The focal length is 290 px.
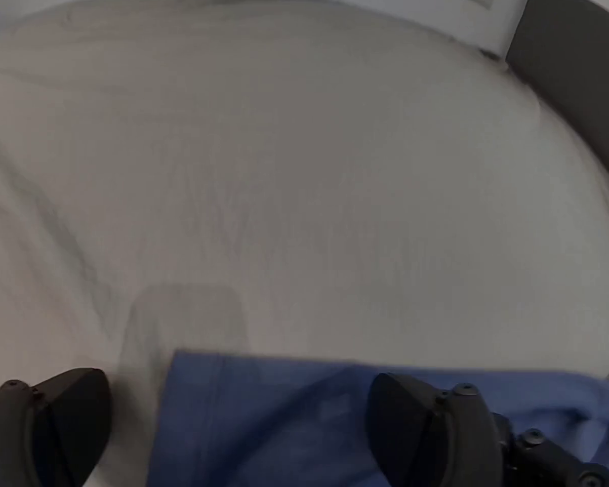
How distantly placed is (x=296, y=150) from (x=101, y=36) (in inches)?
14.83

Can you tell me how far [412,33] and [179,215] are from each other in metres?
0.794

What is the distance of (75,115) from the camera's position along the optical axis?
0.537 ft

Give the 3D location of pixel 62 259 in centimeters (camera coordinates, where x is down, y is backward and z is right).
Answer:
(0.8, -10.4, -11.4)

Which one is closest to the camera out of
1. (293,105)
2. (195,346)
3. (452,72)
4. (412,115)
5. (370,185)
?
(195,346)

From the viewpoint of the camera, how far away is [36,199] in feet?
0.380

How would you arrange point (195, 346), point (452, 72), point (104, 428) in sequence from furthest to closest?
1. point (452, 72)
2. point (195, 346)
3. point (104, 428)

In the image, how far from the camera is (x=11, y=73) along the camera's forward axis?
0.627ft

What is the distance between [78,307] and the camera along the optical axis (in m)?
0.095

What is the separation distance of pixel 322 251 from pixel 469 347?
97mm

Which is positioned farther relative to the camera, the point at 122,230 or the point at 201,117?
the point at 201,117

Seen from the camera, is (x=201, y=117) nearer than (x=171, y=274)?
No

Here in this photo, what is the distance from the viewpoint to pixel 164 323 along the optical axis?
10.5cm

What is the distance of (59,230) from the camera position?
11.1 cm

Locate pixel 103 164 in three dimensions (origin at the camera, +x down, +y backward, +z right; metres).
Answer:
(-0.050, -0.143, -0.122)

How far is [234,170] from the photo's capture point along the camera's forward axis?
16.3 cm

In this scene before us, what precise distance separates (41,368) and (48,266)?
0.169 feet

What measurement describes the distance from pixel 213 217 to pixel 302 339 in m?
0.074

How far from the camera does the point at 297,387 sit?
0.106 meters

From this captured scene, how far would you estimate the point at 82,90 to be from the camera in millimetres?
185

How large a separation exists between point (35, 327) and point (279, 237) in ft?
0.412

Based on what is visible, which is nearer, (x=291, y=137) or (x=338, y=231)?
(x=338, y=231)

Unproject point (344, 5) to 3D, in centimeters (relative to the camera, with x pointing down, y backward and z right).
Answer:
(-66.8, -64.3, 15.5)
